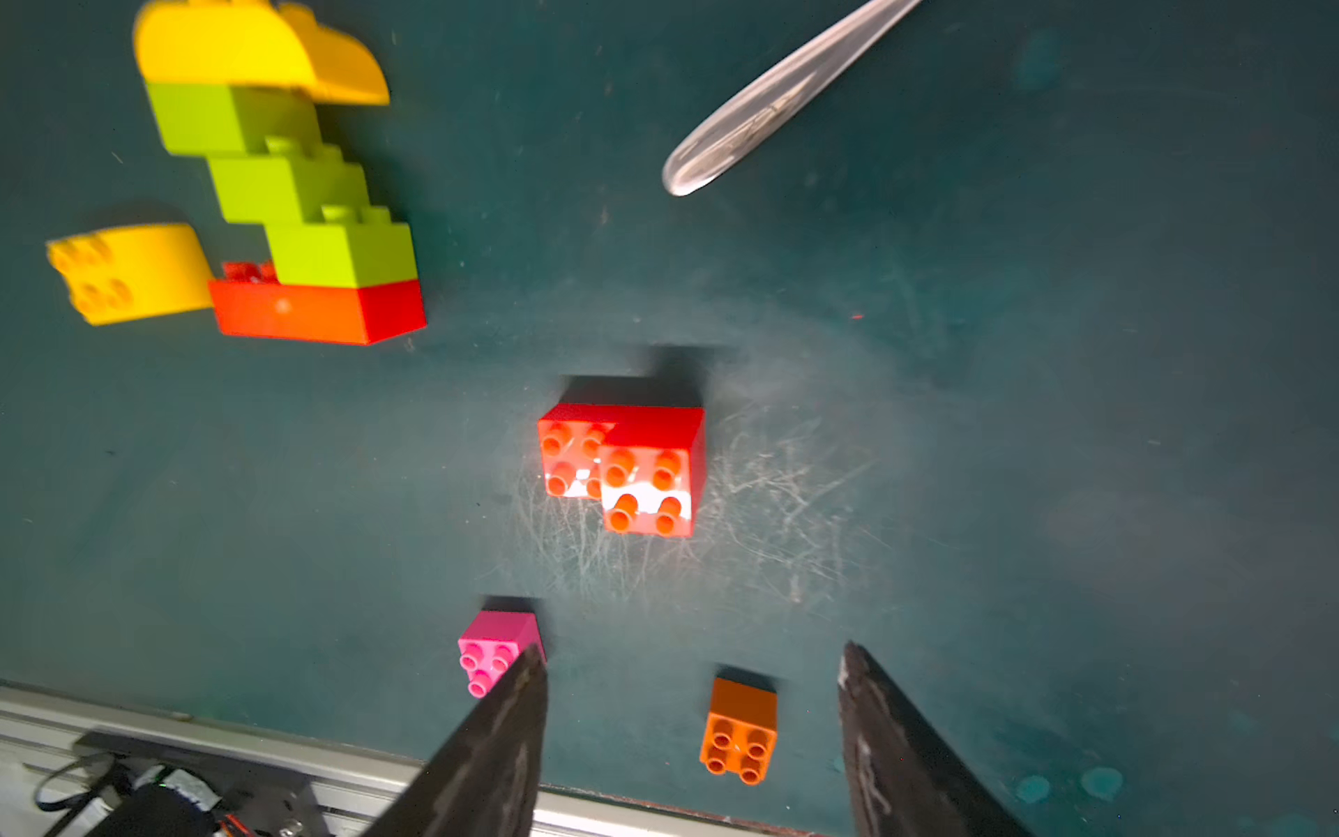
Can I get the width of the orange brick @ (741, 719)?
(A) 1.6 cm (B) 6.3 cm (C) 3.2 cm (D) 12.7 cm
C

